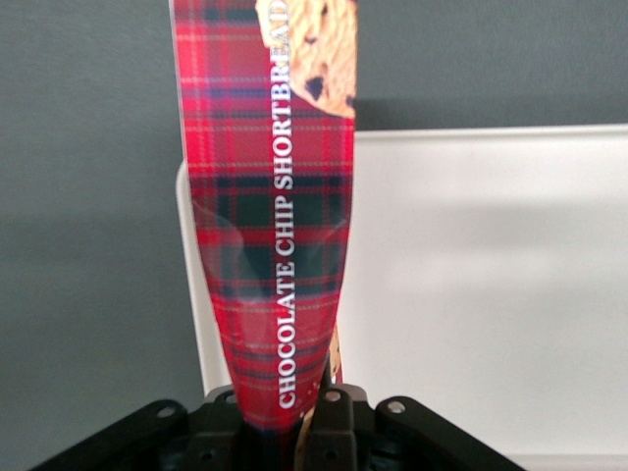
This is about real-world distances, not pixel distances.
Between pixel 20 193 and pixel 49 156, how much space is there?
1.39 inches

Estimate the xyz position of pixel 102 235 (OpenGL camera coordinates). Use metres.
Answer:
(-0.149, 0.004, -0.263)

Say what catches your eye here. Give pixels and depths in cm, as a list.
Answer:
- pale tray (492, 275): 26.3 cm
- red cookie box (271, 226): 7.5 cm

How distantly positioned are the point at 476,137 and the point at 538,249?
3.50 inches

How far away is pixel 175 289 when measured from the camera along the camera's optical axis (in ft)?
0.901

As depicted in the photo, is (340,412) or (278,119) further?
(340,412)

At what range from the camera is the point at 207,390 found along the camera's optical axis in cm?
28.6

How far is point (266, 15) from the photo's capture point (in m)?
0.066

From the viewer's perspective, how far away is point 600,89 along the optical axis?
0.230 m

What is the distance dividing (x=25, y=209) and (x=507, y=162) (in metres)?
0.323

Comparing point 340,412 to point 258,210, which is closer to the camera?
point 258,210

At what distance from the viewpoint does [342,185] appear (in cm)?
7.5

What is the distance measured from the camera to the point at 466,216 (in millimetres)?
251

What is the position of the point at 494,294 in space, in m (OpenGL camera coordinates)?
(0.125, -0.038, -0.267)

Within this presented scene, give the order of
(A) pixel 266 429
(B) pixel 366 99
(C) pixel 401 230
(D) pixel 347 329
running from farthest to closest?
(D) pixel 347 329
(C) pixel 401 230
(B) pixel 366 99
(A) pixel 266 429

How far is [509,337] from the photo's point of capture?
0.909 feet

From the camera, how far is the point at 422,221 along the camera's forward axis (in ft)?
0.829
